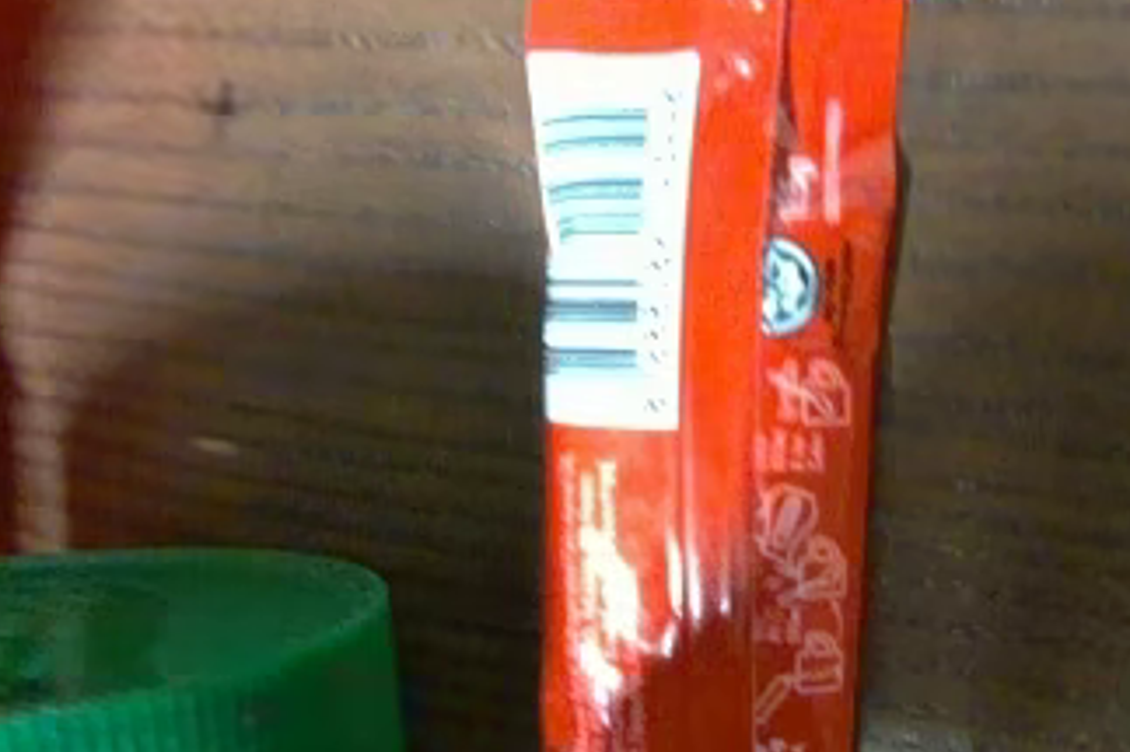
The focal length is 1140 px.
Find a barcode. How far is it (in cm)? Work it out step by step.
Location: (613, 99)
Edge pixels: (613, 57), (613, 428)
Size in the image = 428 - 57 = 371 px
Actual size ≈ 3.3 cm
Distance from the camera = focal length · actual size / size in the image = 1140 · 3.3 / 371 = 10.1 cm
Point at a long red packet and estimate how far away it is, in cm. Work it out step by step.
Location: (708, 68)
Edge pixels: (547, 554), (862, 554)
Size in the image = 862 - 547 = 315 px
Actual size ≈ 2.9 cm
Distance from the camera = focal length · actual size / size in the image = 1140 · 2.9 / 315 = 10.5 cm
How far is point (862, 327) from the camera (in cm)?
9.9
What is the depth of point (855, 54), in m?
0.098
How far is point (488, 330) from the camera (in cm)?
11.3
